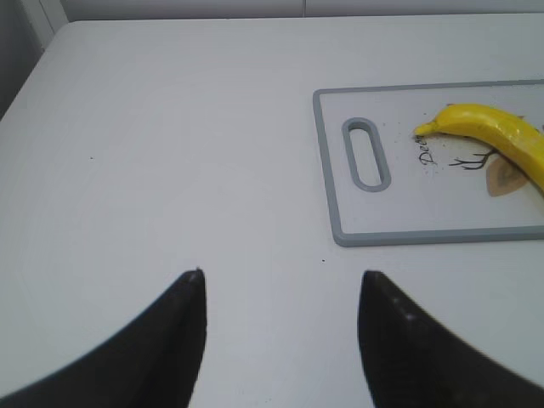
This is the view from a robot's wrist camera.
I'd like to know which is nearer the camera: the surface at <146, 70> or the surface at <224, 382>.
the surface at <224, 382>
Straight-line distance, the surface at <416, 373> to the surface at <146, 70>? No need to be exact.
roughly 22 inches
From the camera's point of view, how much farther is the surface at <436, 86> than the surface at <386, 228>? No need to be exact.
roughly 5 inches
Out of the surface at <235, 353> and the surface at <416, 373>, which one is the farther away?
the surface at <235, 353>
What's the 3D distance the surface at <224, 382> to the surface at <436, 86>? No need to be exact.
roughly 17 inches
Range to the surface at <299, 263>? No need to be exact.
roughly 15 inches
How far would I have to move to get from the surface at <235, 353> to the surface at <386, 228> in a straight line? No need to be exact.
roughly 7 inches
